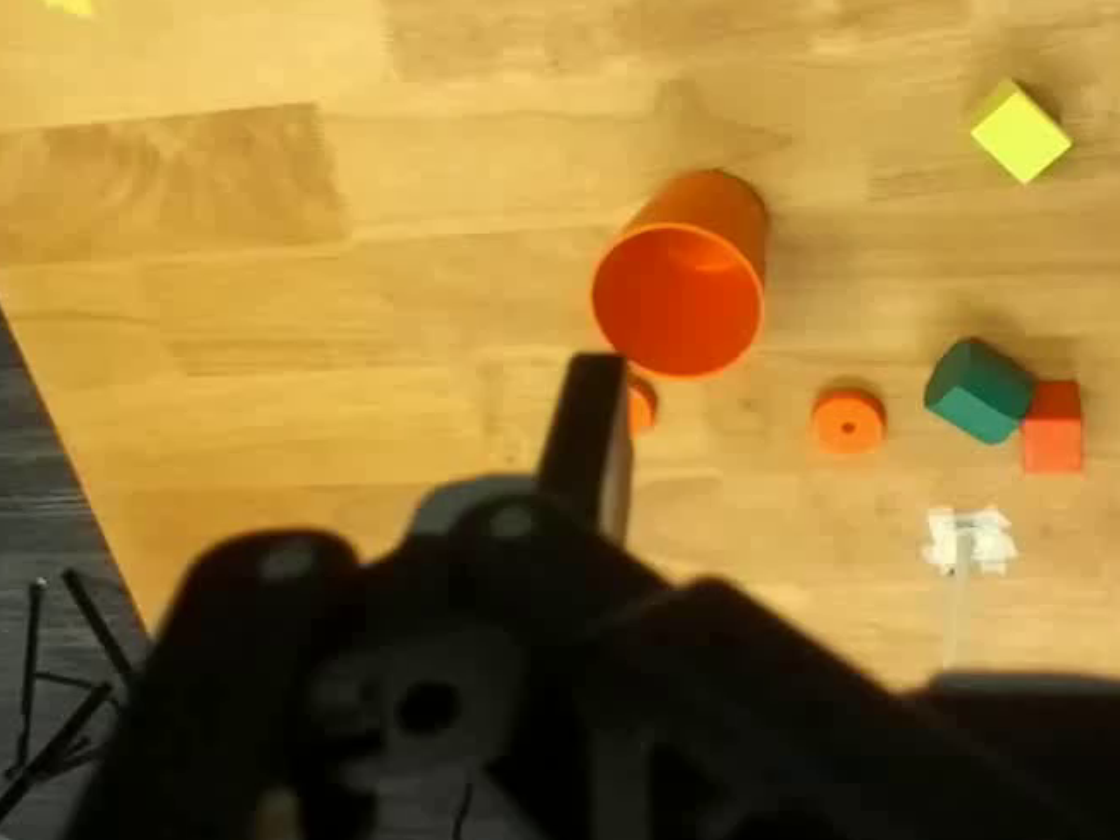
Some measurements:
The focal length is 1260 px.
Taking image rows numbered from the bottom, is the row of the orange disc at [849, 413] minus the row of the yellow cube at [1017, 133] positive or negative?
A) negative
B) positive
A) negative
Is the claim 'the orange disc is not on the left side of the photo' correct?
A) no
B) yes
B) yes
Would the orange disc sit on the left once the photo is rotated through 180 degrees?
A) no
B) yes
B) yes
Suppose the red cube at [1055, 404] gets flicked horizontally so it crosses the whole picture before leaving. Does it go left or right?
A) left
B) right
A) left
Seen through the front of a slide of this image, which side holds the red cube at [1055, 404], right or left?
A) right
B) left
A) right
